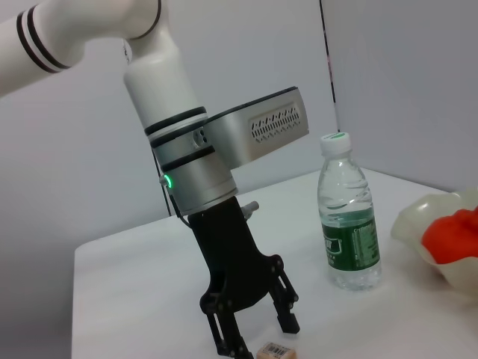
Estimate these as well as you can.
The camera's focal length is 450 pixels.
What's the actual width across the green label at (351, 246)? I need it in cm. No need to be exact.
About 6 centimeters.

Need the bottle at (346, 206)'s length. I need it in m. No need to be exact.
About 0.18 meters.

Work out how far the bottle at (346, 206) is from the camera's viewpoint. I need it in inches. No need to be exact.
About 19 inches.

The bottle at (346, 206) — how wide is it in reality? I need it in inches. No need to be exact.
About 2 inches.

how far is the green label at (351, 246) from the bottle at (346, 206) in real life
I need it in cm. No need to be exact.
About 5 centimeters.

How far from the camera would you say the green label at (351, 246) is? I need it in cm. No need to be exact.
About 50 centimeters.

